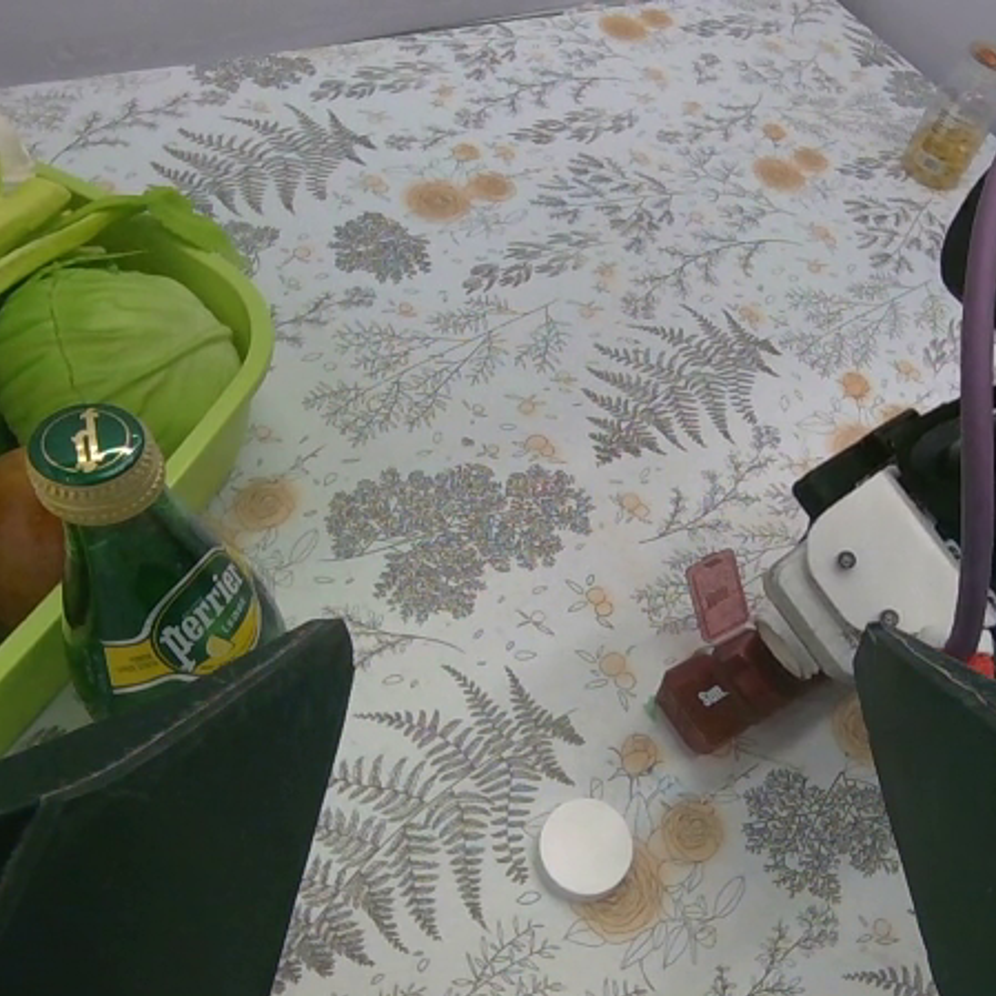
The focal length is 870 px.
The vector from the green Perrier bottle at (165,604) to the white cap at (588,844) has a length of 0.19 m.
The width of the white cap at (588,844) is 0.04 m.
Of the white cap at (588,844) and the green Perrier bottle, the more remote from the camera is the white cap.
